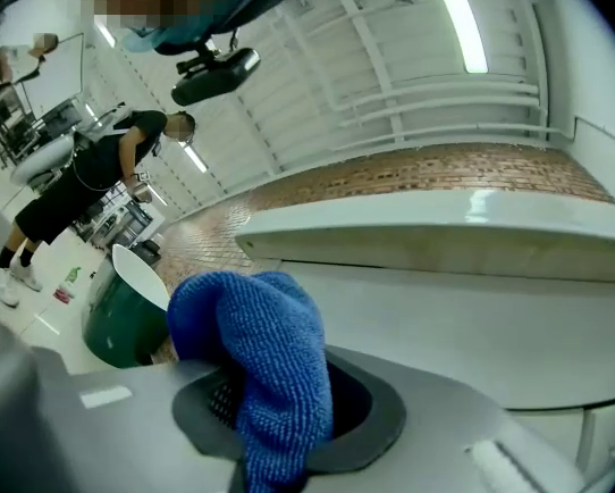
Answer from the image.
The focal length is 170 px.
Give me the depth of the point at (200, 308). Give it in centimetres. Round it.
Approx. 6 centimetres
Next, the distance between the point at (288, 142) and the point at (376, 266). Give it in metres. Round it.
Approx. 2.41 metres
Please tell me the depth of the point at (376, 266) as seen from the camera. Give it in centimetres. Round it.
Approx. 15 centimetres
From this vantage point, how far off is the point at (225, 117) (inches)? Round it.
Approx. 83 inches
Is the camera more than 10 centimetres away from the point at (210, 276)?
No
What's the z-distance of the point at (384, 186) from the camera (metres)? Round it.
Approx. 1.06 metres
